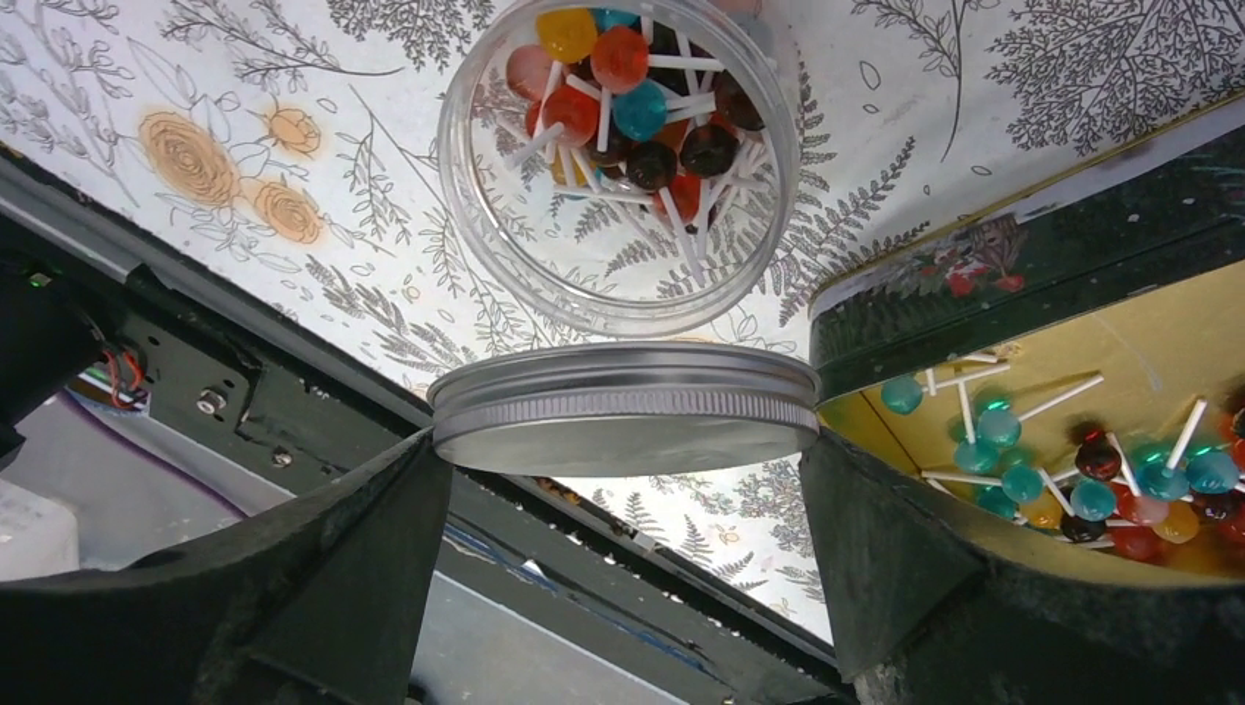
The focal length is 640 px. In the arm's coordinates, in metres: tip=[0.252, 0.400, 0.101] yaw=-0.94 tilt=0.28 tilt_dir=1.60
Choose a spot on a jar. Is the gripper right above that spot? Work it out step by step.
Jar: at (589, 257)
Spot straight below the gripper: (625, 437)
Gap right in the image ≈ -0.037 m
Gap up in the image ≈ -0.015 m (measured in the arm's xy plane; from this camera angle, the point appears above the landing spot)
Image right, in the arm's axes = (cos(yaw), sin(yaw)) = (cos(-0.94), sin(-0.94)) = (0.590, -0.808)
Image up, in the arm's axes = (-sin(yaw), cos(yaw)) = (0.808, 0.590)
Move = gap right × image right + gap up × image up = -0.037 × (0.590, -0.808) + (-0.015) × (0.808, 0.590) = (-0.034, 0.021) m
Target = tip + move = (0.252, 0.400) + (-0.034, 0.021) = (0.218, 0.421) m
Length of the move = √((-0.034)² + 0.021²) = 0.040 m
Lined up (within 0.02 m)? 0.040 ≥ 0.02, so no
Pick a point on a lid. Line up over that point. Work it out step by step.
Lid: at (611, 410)
Spot straight below the gripper: (625, 437)
Gap right in the image ≈ 0.003 m
Gap up in the image ≈ 0.033 m
Image right, in the arm's axes = (cos(yaw), sin(yaw)) = (cos(-0.94), sin(-0.94)) = (0.590, -0.808)
Image up, in the arm's axes = (-sin(yaw), cos(yaw)) = (0.808, 0.590)
Move = gap right × image right + gap up × image up = 0.003 × (0.590, -0.808) + 0.033 × (0.808, 0.590) = (0.028, 0.017) m
Target = tip + move = (0.252, 0.400) + (0.028, 0.017) = (0.280, 0.417) m
Length of the move = √(0.028² + 0.017²) = 0.033 m
Lined up already (within 0.02 m)? 0.033 ≥ 0.02, so no
